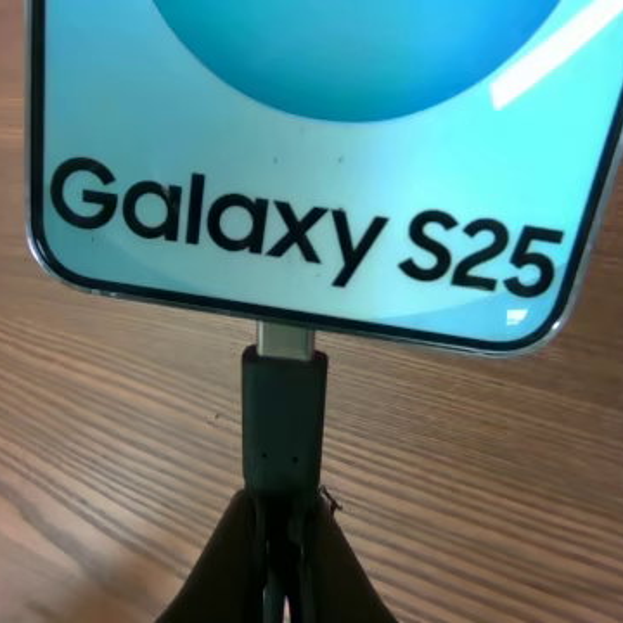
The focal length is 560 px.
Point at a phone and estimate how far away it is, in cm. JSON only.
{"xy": [322, 163], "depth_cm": 6.5}
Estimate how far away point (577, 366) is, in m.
0.25
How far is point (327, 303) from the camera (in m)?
0.07
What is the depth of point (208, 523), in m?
0.32
